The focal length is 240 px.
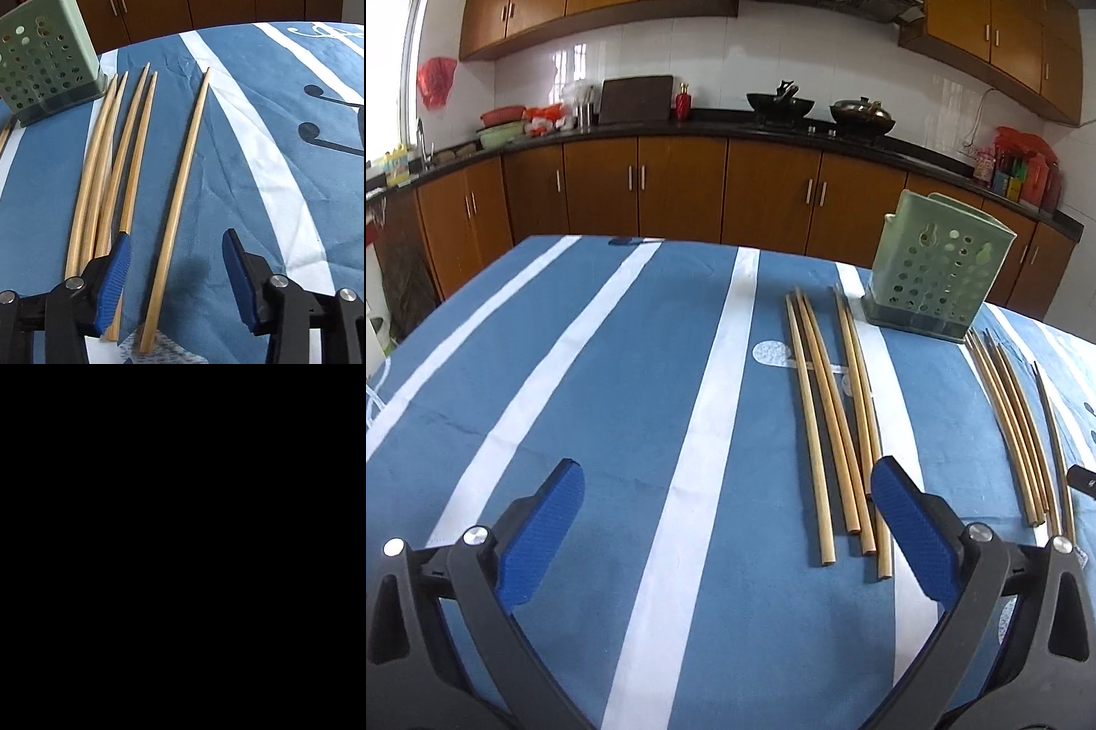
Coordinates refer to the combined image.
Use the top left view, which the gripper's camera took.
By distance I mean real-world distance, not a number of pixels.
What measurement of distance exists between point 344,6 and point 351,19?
0.113 m

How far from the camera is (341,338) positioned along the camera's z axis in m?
0.050

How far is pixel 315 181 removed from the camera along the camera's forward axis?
154 millimetres

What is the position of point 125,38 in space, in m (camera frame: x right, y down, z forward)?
(-0.328, -0.838, 1.204)

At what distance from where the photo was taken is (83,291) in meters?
0.072

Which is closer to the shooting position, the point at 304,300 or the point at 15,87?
the point at 304,300

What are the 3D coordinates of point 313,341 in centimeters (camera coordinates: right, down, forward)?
(7.4, 9.0, 9.8)

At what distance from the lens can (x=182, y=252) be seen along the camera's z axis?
143 mm

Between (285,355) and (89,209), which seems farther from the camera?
(89,209)

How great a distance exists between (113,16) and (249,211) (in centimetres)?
138.7

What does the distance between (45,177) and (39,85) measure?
4.67 inches

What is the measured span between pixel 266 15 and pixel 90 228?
1.619m

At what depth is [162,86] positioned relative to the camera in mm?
253

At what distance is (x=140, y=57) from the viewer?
309mm

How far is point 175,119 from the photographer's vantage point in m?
0.215

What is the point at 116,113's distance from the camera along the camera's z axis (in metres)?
0.234

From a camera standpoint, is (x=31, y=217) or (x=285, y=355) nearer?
(x=285, y=355)

